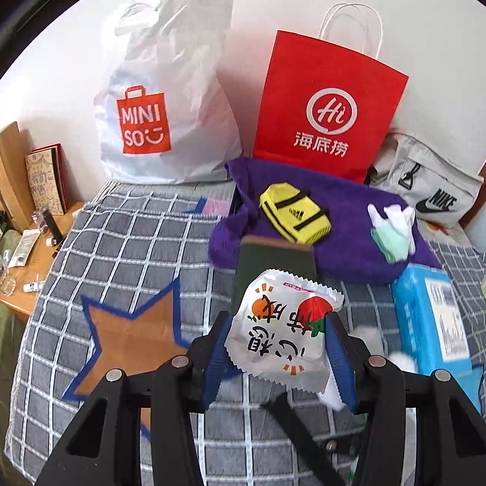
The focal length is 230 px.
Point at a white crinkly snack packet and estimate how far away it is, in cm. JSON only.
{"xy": [285, 332], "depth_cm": 11.8}
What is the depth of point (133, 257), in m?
0.253
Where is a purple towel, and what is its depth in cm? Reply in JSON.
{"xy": [345, 237], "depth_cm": 35.4}
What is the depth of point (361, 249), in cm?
34.5
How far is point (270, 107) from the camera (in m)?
0.313
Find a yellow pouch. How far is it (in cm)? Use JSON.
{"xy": [294, 213], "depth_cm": 33.5}
